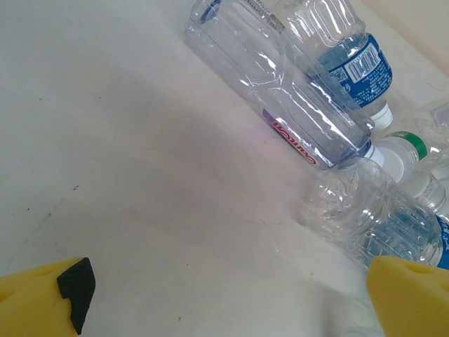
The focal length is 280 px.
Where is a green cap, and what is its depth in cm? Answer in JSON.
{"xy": [415, 144], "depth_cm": 23.6}
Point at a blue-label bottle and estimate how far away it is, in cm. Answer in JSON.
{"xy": [351, 56], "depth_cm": 22.6}
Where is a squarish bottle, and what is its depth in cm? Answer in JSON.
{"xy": [280, 97], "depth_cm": 19.8}
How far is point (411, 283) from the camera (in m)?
0.072
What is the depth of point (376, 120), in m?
0.267
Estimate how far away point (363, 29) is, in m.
0.228
